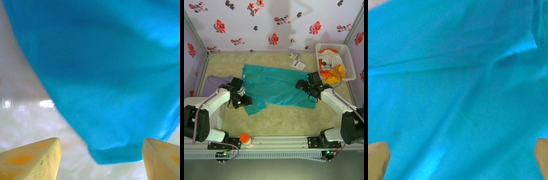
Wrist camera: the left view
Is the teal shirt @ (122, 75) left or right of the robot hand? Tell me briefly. Right!
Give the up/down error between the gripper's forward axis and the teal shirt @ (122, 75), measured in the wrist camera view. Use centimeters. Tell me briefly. Around 2.1 centimeters up, I think.
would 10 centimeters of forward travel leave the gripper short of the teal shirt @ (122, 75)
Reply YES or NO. NO.
